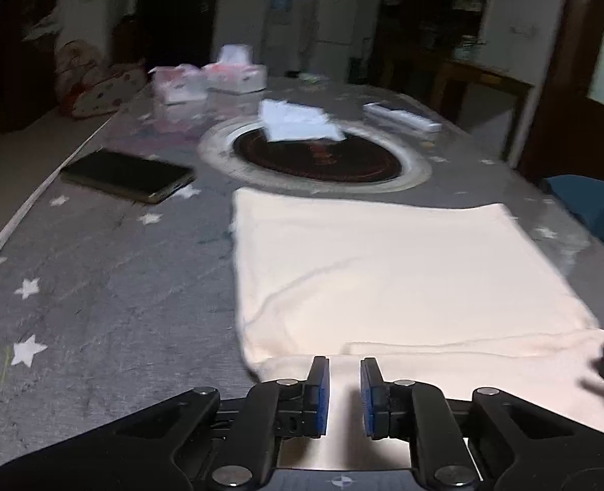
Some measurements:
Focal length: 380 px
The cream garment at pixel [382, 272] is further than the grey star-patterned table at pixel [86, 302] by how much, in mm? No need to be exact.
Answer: about 48 mm
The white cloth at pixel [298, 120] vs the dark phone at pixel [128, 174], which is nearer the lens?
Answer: the dark phone
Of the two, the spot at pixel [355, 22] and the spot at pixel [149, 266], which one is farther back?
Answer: the spot at pixel [355, 22]
